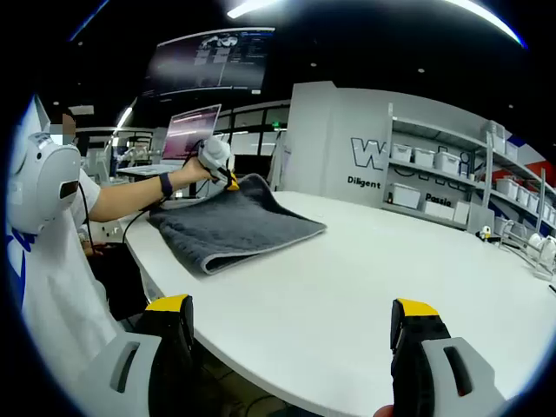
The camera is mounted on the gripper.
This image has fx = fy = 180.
The estimated depth of the spot at x=220, y=126 from the camera is 4723mm.
The photo places the towel at x=233, y=228 at a depth of 384mm.
By my estimate, the white counter at x=365, y=279 is 262mm from the camera.
